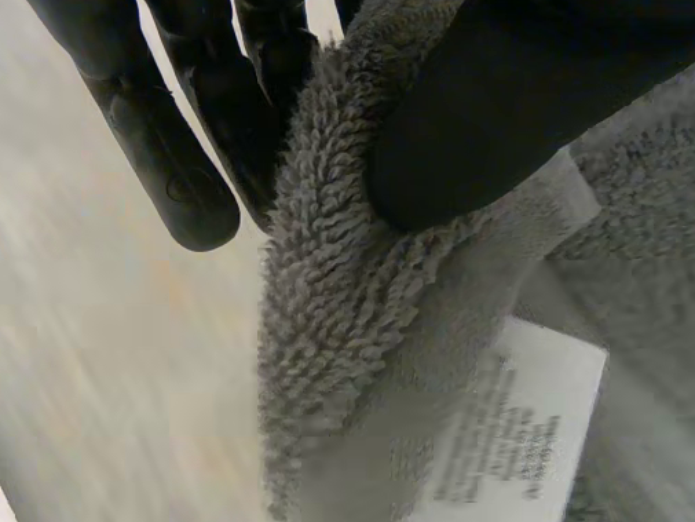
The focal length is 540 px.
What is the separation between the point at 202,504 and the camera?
0.51 meters

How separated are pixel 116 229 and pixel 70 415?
0.615 ft

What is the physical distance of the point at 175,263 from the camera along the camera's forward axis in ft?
1.78

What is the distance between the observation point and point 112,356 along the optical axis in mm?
526

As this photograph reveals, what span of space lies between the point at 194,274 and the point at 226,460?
0.594 feet

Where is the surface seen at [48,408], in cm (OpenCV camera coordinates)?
(-29.3, 14.4, 53.1)

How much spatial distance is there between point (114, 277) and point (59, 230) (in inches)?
3.19

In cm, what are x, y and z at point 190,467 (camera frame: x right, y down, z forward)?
(-14.8, 19.4, 51.2)

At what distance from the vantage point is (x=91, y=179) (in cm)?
56.1

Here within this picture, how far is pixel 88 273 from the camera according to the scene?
0.54 m

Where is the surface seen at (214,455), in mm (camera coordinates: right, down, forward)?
(-126, 183, 515)

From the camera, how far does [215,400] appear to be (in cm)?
52.4

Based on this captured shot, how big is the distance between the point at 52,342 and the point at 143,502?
0.18 meters

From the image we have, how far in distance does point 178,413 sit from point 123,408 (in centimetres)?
5.3

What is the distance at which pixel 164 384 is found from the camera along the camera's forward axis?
0.52 meters

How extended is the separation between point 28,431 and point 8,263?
17.0cm

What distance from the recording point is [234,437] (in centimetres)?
52.0

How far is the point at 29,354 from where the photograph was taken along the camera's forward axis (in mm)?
539
